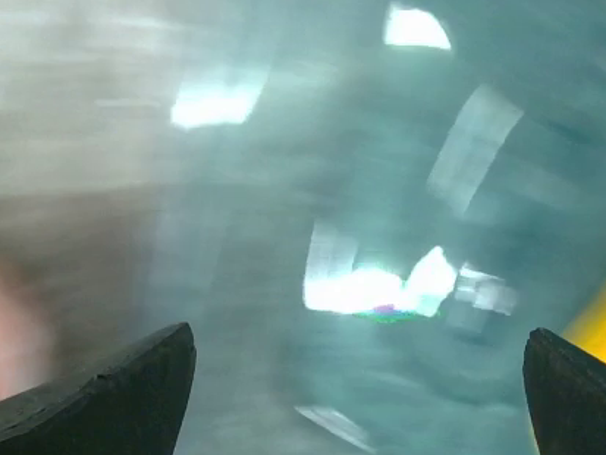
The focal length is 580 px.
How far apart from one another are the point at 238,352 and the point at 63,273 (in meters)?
0.11

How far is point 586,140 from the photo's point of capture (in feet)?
0.73

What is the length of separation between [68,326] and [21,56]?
150mm

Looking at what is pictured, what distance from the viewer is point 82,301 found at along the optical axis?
345 millimetres

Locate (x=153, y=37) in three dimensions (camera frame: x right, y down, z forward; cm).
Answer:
(-6.9, -8.8, 28.7)

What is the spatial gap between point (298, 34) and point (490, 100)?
8.8 centimetres

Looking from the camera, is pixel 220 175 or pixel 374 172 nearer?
pixel 374 172

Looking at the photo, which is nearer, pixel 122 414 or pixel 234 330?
pixel 122 414

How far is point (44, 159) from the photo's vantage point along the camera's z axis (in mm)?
329

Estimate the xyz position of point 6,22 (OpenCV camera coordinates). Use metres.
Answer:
(-0.147, -0.102, 0.316)

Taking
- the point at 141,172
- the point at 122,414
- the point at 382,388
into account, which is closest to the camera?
the point at 122,414

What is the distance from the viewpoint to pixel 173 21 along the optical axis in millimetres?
280

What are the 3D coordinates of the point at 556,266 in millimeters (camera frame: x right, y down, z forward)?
(110, 17, 239)

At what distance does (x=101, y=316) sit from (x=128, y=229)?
0.193ft

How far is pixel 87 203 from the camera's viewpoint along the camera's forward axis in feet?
1.07

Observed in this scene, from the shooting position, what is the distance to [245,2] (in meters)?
0.27

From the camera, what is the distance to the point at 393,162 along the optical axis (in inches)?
10.08

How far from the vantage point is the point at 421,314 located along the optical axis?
0.27 m

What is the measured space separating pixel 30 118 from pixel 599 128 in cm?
28.1

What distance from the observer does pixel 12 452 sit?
8.1 cm

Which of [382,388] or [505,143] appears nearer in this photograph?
[505,143]

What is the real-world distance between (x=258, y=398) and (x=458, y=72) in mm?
198

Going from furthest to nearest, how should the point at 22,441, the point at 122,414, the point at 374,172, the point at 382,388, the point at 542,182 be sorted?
the point at 382,388 > the point at 374,172 > the point at 542,182 > the point at 122,414 > the point at 22,441
